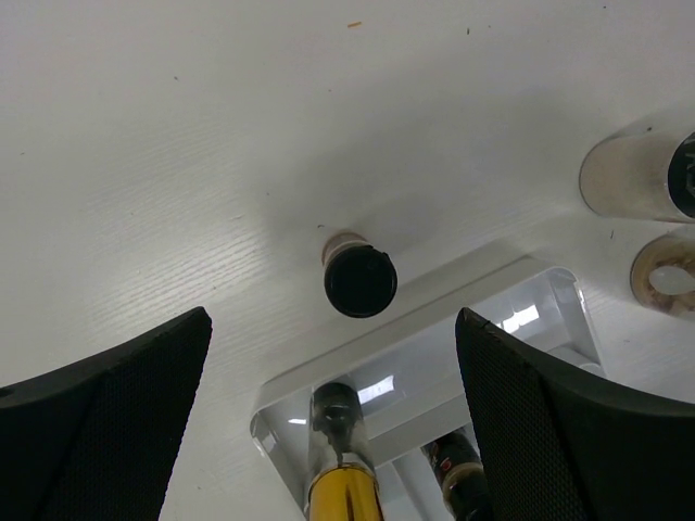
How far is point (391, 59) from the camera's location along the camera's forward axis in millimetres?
319

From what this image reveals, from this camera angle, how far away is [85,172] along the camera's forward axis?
0.313 metres

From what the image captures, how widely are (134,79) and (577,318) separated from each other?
0.388m

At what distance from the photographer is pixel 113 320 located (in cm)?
33.2

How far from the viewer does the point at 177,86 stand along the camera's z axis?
30.9cm

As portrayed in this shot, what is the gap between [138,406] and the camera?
0.097 meters

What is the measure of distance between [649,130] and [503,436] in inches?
13.99

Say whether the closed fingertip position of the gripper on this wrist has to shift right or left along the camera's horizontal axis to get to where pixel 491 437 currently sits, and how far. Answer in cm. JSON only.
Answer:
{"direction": "right", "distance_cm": 4.3}

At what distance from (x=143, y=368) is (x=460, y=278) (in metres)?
0.288

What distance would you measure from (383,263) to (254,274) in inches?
5.35

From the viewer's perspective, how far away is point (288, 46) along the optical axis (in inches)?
12.24

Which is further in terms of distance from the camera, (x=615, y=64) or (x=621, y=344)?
(x=621, y=344)

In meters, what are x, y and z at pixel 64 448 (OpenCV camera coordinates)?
(-0.049, 0.032, 0.073)

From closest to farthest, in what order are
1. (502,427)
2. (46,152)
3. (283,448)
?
(502,427) → (46,152) → (283,448)

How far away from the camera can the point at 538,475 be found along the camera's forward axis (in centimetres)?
8.2

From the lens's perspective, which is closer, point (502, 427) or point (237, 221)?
point (502, 427)

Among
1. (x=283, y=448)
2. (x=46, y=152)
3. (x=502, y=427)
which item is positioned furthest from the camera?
(x=283, y=448)

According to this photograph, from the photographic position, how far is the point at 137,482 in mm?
97

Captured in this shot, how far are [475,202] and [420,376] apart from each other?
0.494 ft

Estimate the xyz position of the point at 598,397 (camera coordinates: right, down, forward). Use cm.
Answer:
(4.3, 2.3, 7.2)

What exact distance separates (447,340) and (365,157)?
164mm

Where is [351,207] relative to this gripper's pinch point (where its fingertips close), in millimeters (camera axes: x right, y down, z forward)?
(9, -61, 184)

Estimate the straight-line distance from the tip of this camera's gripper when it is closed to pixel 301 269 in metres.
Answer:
0.192

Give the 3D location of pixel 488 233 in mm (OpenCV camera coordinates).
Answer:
(114, -25, 347)

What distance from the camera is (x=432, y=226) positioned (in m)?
0.342

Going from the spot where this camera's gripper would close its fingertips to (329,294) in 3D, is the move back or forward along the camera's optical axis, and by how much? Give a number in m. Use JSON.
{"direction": "forward", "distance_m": 0.090}

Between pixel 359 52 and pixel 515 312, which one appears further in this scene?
pixel 515 312
